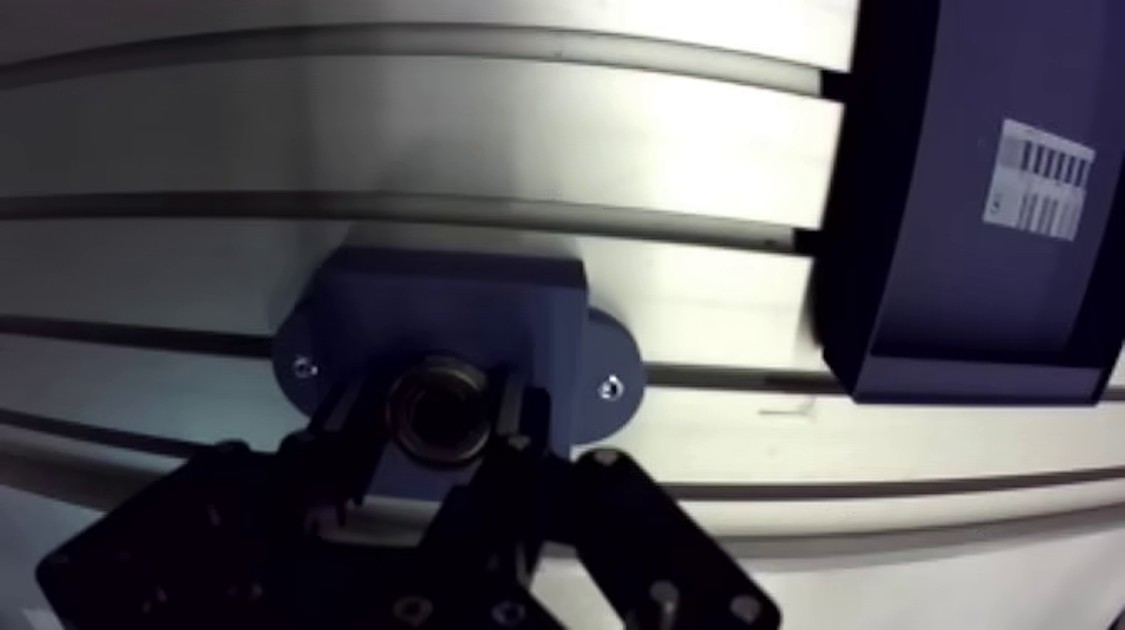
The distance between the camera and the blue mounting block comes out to 17.1 cm.
